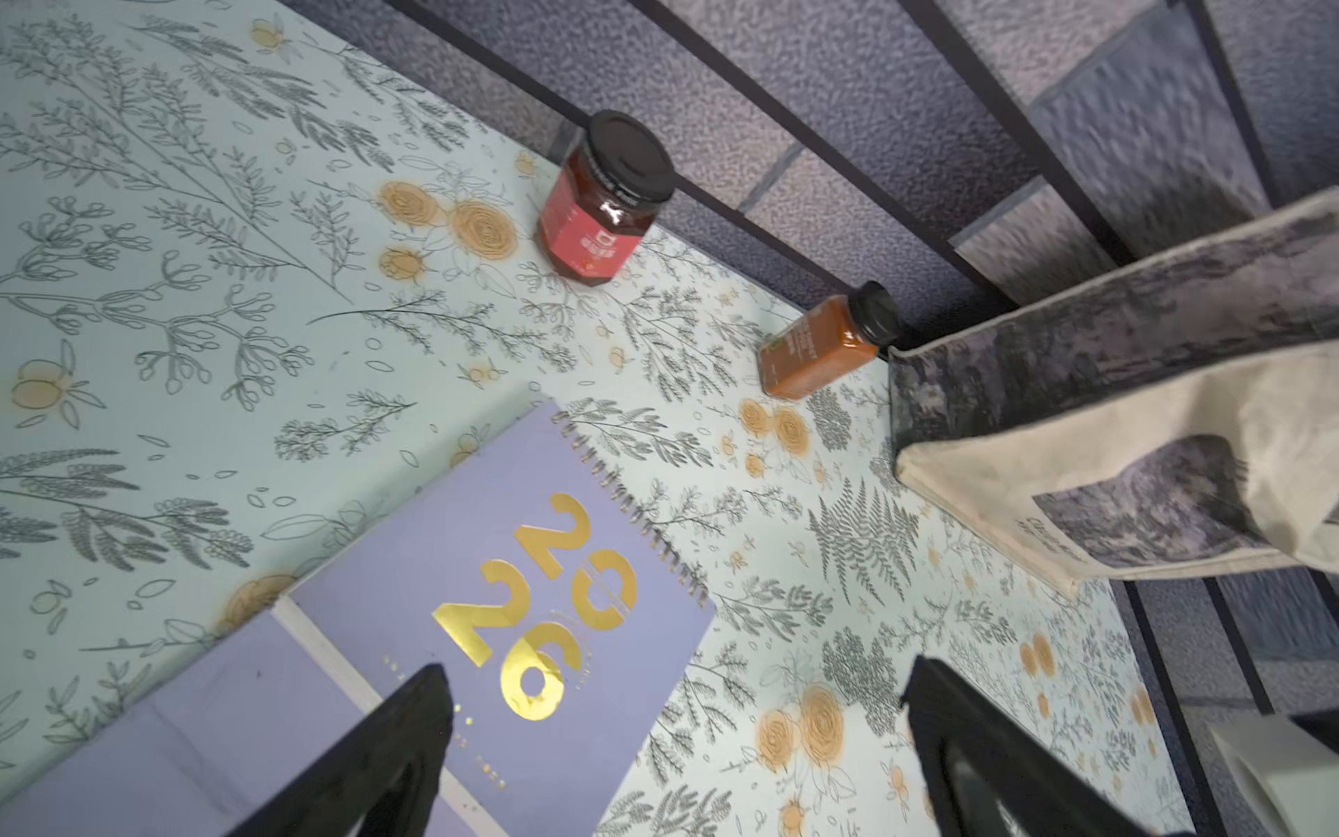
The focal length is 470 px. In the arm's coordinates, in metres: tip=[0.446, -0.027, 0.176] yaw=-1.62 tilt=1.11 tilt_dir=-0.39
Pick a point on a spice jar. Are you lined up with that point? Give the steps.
Spice jar: pixel (616, 178)
Where the gripper would land if it went straight down: (483, 697)
Gap right in the image ≈ -0.001 m
Gap up in the image ≈ 0.219 m
Image right, in the arm's axes = (cos(yaw), sin(yaw)) = (cos(-1.62), sin(-1.62)) = (-0.049, -0.999)
Image up, in the arm's axes = (-sin(yaw), cos(yaw)) = (0.999, -0.049)
Move = gap right · image right + gap up · image up = -0.001 · (-0.049, -0.999) + 0.219 · (0.999, -0.049) = (0.219, -0.010) m
New position = tip + move = (0.446, -0.027) + (0.219, -0.010) = (0.665, -0.037) m
Length of the move = √(0.219² + (-0.010)²) = 0.219 m
Lined up (within 0.02 m)? 0.219 ≥ 0.02, so no
